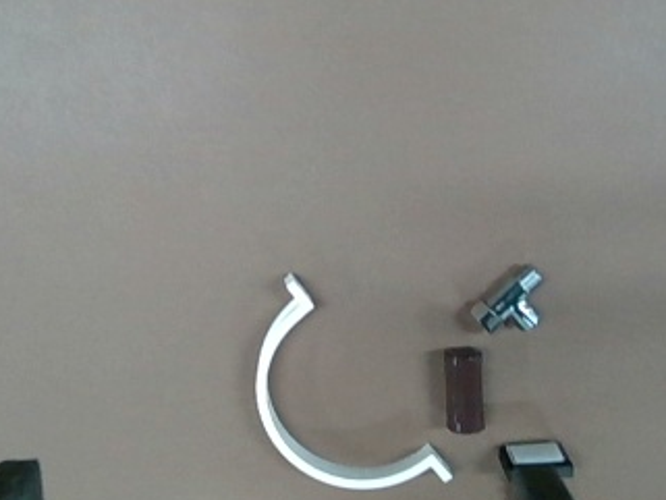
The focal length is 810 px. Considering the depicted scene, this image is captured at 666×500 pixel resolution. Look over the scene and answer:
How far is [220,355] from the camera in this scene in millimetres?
627

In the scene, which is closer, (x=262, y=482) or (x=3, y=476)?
(x=3, y=476)

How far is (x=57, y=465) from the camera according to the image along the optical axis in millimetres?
635

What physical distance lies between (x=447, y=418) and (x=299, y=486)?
0.13 m

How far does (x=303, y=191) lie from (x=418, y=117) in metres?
0.10

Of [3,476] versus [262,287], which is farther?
[262,287]

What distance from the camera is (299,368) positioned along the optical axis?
63.1cm

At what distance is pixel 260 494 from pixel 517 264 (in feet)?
0.89

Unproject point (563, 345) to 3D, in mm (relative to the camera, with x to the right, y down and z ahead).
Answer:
(181, 74, 637)

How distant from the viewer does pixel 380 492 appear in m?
0.65

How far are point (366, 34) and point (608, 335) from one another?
0.989 ft

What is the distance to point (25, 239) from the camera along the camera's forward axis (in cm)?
60.5

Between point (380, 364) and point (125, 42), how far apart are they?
311mm

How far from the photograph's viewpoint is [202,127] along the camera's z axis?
59.8cm

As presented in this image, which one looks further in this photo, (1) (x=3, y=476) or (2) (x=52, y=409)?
(2) (x=52, y=409)

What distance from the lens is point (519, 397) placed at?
64.2 centimetres

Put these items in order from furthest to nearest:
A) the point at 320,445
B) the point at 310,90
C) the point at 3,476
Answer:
the point at 320,445, the point at 310,90, the point at 3,476

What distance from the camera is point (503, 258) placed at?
0.62 meters

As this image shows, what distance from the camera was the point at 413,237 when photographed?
0.62 meters

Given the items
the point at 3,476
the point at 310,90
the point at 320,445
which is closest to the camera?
the point at 3,476

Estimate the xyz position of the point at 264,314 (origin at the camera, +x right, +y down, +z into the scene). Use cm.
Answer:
(-5.3, 4.9, 62.3)

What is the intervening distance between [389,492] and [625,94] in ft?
1.19

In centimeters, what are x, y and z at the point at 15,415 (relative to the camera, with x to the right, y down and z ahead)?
(-24.6, 12.8, 62.7)
